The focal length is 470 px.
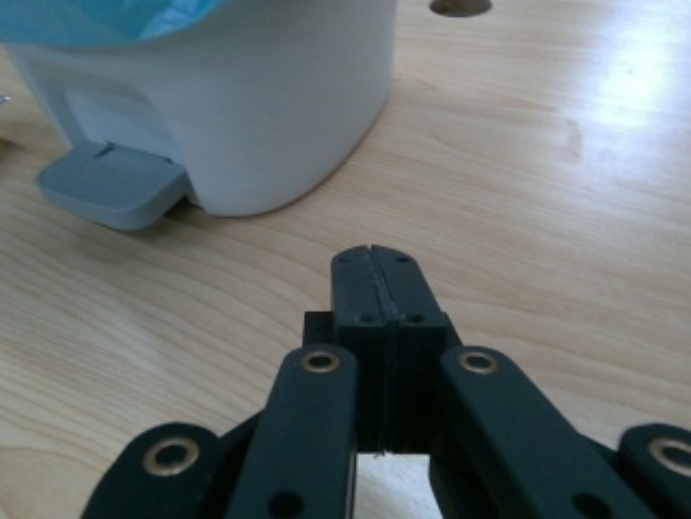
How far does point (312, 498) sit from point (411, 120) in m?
0.255

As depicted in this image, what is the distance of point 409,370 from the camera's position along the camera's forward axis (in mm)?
77

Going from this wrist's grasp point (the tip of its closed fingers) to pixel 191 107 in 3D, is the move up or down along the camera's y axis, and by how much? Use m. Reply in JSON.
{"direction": "up", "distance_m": 0.065}

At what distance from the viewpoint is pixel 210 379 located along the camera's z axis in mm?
173

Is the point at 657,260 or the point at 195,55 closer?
the point at 195,55

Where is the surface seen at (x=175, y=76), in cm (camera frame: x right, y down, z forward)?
(-6.1, -6.6, 16.6)

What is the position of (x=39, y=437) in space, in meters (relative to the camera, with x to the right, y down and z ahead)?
(-0.108, 0.063, 0.161)

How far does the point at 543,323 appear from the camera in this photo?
0.591 feet

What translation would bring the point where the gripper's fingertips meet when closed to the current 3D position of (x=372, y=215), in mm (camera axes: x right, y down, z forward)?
(8, -28, 112)

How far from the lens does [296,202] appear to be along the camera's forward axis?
23.4 centimetres

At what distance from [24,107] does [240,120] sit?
0.774 feet

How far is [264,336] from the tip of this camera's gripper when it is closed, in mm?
84

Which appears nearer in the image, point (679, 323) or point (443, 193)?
point (679, 323)

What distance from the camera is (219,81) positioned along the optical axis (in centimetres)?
17.0

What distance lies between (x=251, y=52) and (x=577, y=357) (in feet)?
0.525

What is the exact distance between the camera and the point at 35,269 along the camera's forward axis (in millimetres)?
215

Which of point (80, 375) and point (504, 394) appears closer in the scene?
point (504, 394)

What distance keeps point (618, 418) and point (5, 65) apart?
473 millimetres

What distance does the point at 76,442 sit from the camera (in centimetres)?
15.9

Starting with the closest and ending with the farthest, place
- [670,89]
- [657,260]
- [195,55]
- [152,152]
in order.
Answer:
[195,55]
[657,260]
[152,152]
[670,89]

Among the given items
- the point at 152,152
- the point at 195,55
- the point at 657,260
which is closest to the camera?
the point at 195,55

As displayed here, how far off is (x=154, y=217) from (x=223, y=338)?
6.2 centimetres

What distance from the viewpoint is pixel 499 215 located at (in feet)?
0.719

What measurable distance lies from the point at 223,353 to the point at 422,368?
120mm

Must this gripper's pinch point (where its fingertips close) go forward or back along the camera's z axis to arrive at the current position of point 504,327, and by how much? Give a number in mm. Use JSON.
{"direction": "forward", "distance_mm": 68}

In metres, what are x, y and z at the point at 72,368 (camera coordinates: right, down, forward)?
(-0.107, 0.043, 0.179)

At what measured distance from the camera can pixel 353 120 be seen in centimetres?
23.9
